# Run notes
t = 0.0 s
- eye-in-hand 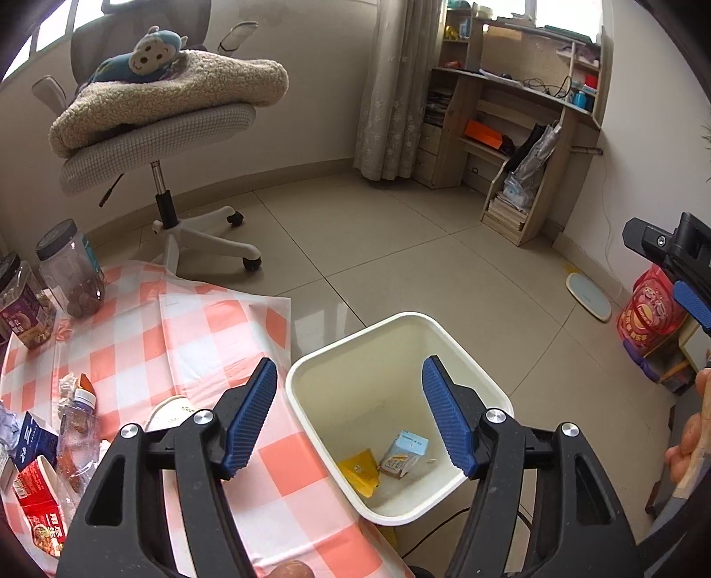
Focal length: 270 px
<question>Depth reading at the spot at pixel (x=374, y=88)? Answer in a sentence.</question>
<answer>The spot at pixel (x=374, y=88) is at a depth of 1000 millimeters.</answer>
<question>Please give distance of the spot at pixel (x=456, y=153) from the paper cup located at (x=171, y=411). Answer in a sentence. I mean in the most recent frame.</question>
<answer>A string stretched from the spot at pixel (x=456, y=153) to the paper cup located at (x=171, y=411) would measure 1647 millimeters.</answer>
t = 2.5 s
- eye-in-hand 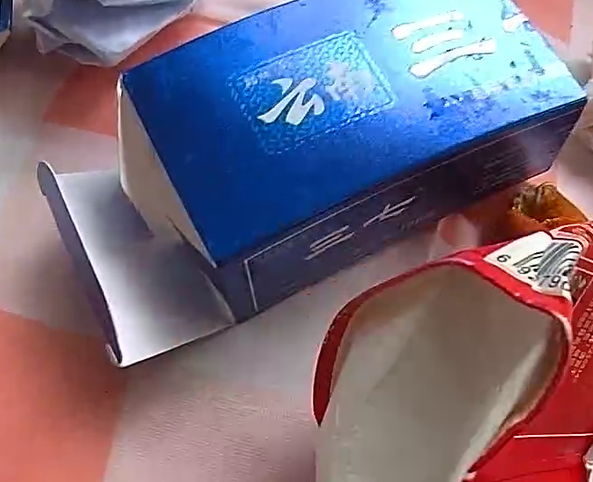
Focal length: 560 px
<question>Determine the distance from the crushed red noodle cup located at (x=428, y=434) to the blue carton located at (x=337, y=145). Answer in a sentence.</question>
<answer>The straight-line distance between the crushed red noodle cup located at (x=428, y=434) and the blue carton located at (x=337, y=145) is 63 millimeters.</answer>
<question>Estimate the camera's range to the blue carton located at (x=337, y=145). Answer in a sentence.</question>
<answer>The camera depth at the blue carton located at (x=337, y=145) is 120 millimeters.</answer>
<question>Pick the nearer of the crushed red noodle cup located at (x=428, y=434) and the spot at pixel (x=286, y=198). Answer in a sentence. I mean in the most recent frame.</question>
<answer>Of the crushed red noodle cup located at (x=428, y=434) and the spot at pixel (x=286, y=198), the camera is closer to the crushed red noodle cup located at (x=428, y=434).</answer>
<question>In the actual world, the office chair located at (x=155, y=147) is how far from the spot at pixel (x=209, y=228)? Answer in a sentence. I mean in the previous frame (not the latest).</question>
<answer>Going straight from the office chair located at (x=155, y=147) to the spot at pixel (x=209, y=228) covers 524 millimeters.</answer>
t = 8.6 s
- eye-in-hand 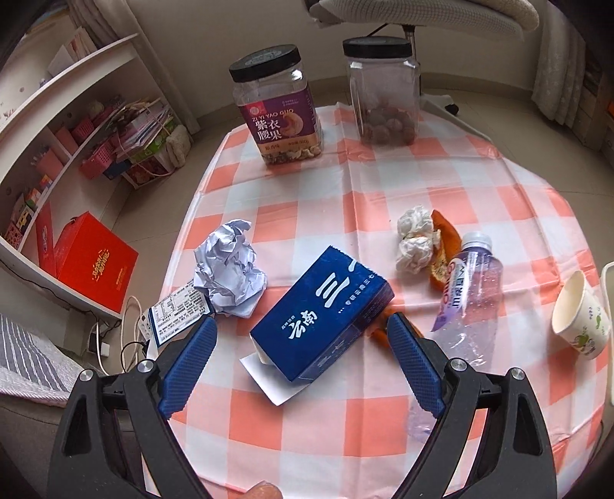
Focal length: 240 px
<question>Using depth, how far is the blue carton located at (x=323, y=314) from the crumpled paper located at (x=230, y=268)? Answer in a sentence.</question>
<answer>In the real scene, the blue carton located at (x=323, y=314) and the crumpled paper located at (x=230, y=268) are separated by 91 millimeters, point to point.</answer>
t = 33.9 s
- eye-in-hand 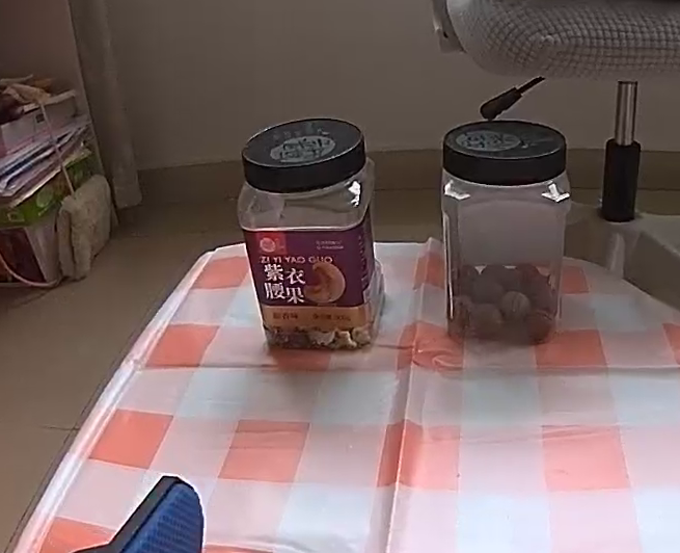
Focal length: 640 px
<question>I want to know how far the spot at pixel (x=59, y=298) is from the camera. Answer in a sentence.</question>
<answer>By my estimate, the spot at pixel (x=59, y=298) is 1217 millimeters from the camera.</answer>
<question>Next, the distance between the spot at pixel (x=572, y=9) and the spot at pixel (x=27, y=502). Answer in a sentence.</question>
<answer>In the real scene, the spot at pixel (x=572, y=9) and the spot at pixel (x=27, y=502) are separated by 865 millimeters, point to point.</answer>
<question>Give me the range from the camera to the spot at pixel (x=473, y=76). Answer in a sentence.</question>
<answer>Looking through the camera, the spot at pixel (x=473, y=76) is about 1254 millimeters away.</answer>
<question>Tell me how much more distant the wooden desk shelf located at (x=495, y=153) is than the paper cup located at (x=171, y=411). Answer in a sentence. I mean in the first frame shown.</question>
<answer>Measured from the camera, the wooden desk shelf located at (x=495, y=153) sits behind the paper cup located at (x=171, y=411) by 921 millimeters.</answer>
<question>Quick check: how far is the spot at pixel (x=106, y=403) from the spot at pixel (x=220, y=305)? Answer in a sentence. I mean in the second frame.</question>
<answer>The straight-line distance between the spot at pixel (x=106, y=403) and the spot at pixel (x=220, y=305) is 40 millimeters.</answer>
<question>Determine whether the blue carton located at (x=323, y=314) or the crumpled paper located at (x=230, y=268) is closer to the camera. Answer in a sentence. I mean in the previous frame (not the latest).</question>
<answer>Measured from the camera, the closer of the blue carton located at (x=323, y=314) and the crumpled paper located at (x=230, y=268) is the blue carton.</answer>
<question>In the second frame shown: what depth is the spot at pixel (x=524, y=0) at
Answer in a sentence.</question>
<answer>The camera depth at the spot at pixel (x=524, y=0) is 205 millimeters.</answer>
